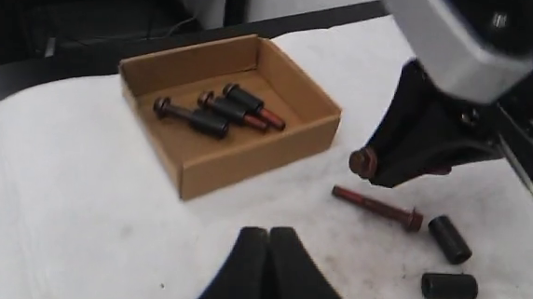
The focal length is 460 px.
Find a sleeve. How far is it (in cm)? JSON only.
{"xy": [449, 238], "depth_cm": 35.0}
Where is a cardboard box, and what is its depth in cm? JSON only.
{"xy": [259, 153], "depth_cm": 37.5}
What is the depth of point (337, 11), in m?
0.66
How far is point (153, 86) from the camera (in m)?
0.46
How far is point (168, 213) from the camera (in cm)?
35.6
